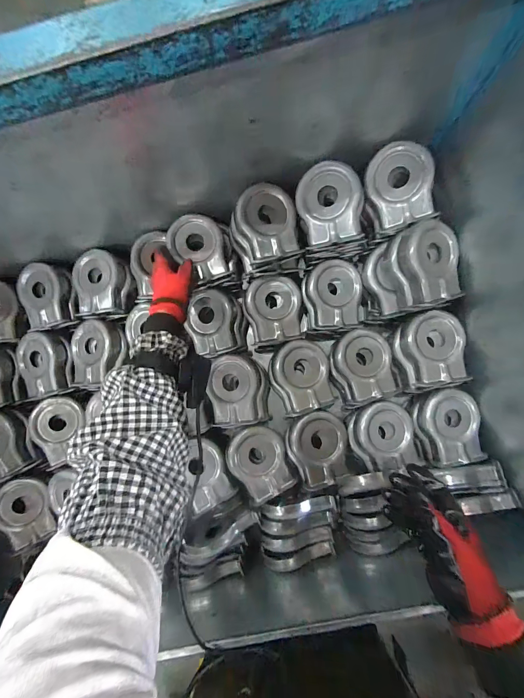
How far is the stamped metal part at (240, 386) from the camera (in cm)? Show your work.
Edges: (237, 353), (237, 427)
Real size ≈ 13.6 cm
Apparent size = 427 - 353 = 74 px
Focal length ≈ 300 px
Depth = focal length * real size / apparent size = 300 * 13.6 / 74 = 55.1 cm
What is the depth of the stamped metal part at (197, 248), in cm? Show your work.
Edges: (174, 222), (229, 279)
Real size ≈ 14.0 cm
Apparent size = sqrt((229 - 174)^2 + (279 - 222)^2) = 79 px
Depth = focal length * real size / apparent size = 300 * 14.0 / 79 = 53.2 cm
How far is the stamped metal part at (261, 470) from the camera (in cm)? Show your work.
Edges: (241, 430), (278, 496)
Real size ≈ 13.3 cm
Apparent size = sqrt((278 - 241)^2 + (496 - 430)^2) = 76 px
Depth = focal length * real size / apparent size = 300 * 13.3 / 76 = 52.5 cm
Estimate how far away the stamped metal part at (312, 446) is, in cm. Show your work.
Edges: (316, 411), (316, 490)
Real size ≈ 13.8 cm
Apparent size = 490 - 411 = 79 px
Depth = focal length * real size / apparent size = 300 * 13.8 / 79 = 52.4 cm
